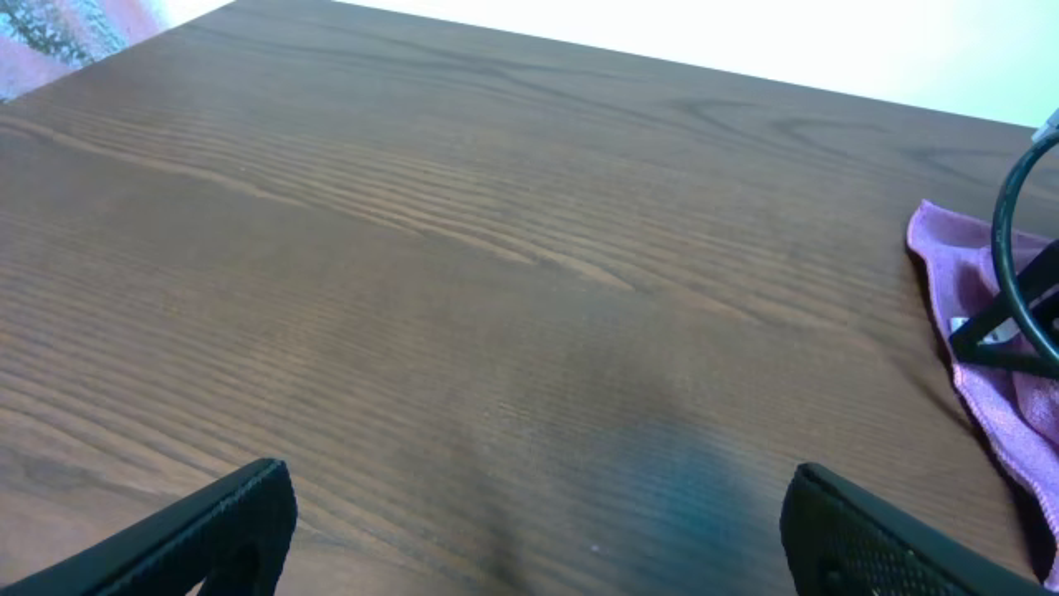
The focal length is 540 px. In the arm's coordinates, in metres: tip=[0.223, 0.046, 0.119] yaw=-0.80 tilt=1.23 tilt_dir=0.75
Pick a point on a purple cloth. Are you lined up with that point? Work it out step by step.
Purple cloth: pixel (1013, 398)
Spot straight below the gripper: below the image
Gap right in the image: about 0.251 m
Gap up in the image: about 0.110 m
Image right, in the arm's axes = (cos(yaw), sin(yaw)) = (cos(-0.80), sin(-0.80)) = (0.697, -0.717)
Image up, in the arm's axes = (-sin(yaw), cos(yaw)) = (0.717, 0.697)
Move = gap right * image right + gap up * image up = 0.251 * (0.697, -0.717) + 0.110 * (0.717, 0.697) = (0.254, -0.103) m
New position = tip + move = (0.223, 0.046) + (0.254, -0.103) = (0.477, -0.057) m
Length of the move = sqrt(0.254^2 + (-0.103)^2) = 0.274 m
Lined up (within 0.02 m)? 0.274 >= 0.02, so no
